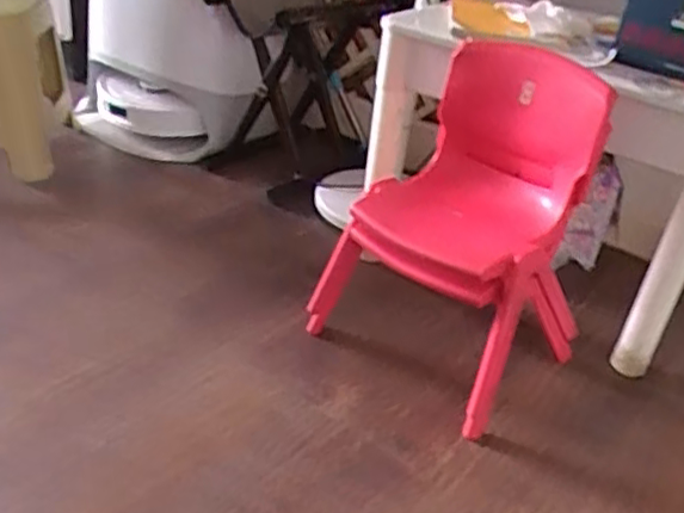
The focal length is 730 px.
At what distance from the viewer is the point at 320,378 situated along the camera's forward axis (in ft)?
3.594

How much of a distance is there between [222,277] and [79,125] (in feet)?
4.633

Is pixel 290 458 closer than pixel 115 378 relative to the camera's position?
Yes

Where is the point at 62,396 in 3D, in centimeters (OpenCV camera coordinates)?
(-38.6, 19.4, 101.5)

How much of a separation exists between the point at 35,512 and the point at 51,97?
1.708m

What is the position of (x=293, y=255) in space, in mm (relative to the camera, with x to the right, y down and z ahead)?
(-98, -1, 1468)

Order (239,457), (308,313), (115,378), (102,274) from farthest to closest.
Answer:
(102,274) → (308,313) → (115,378) → (239,457)

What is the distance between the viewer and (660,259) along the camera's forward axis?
1.055m

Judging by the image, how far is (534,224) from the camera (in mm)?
1045

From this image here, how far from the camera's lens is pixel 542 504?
903 millimetres

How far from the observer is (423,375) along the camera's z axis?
111.2 cm

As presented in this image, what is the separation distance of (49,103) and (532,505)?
6.411 feet

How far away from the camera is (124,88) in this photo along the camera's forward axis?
109.93 inches

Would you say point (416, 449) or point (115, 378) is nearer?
point (416, 449)

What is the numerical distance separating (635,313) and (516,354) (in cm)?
19.2

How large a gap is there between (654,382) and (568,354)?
0.516 feet

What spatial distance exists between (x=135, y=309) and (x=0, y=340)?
21.9 centimetres

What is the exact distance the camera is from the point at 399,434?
991 mm

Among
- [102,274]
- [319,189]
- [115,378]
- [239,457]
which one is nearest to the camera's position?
[239,457]

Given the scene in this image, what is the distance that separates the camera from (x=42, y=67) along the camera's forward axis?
2.046 m

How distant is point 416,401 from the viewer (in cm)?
105.3

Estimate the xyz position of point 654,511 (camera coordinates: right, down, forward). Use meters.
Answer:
(0.389, 0.317, 0.909)

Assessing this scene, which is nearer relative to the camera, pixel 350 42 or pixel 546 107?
pixel 546 107
